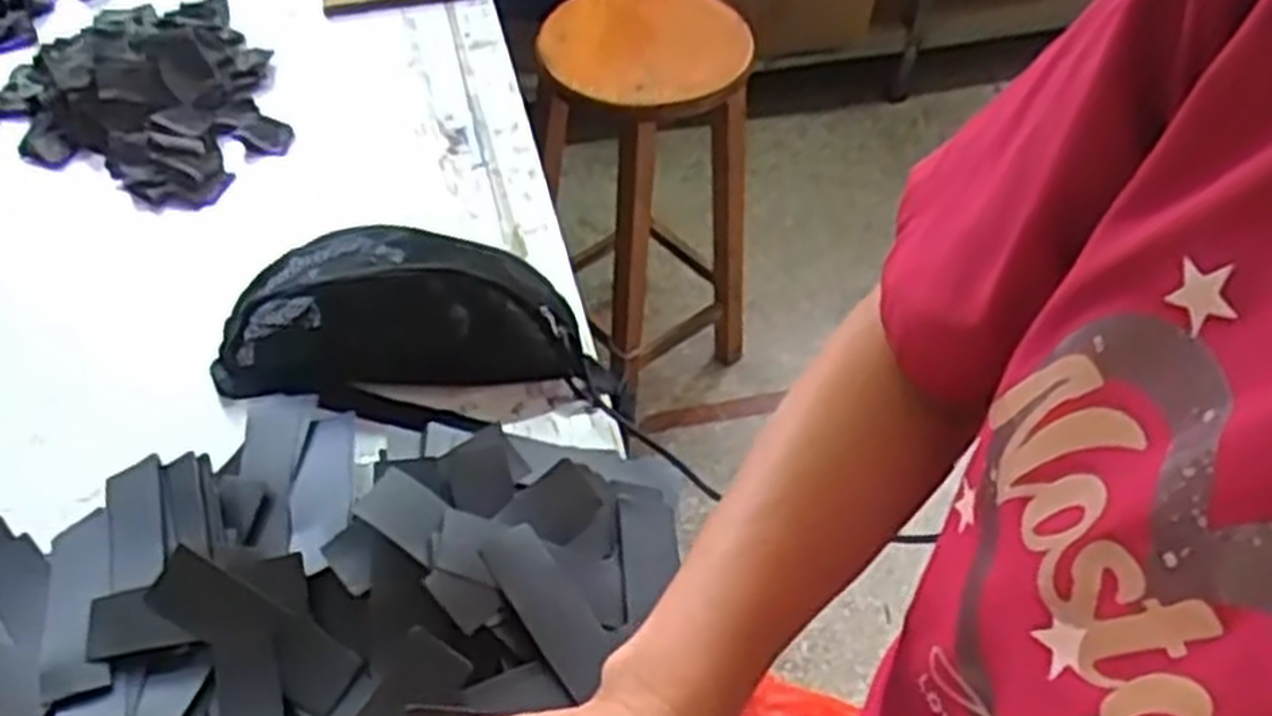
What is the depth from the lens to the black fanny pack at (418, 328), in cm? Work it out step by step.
Edge pixels: (211, 376), (619, 384)
Actual size parallel to the image plane ≈ 32.6 cm
Size in pixels = sqrt((619 - 211)^2 + (384 - 376)^2) = 408 px
Focal length ≈ 1060 px
Distance = focal length * actual size / size in pixels = 1060 * 32.6 / 408 = 84.7 cm
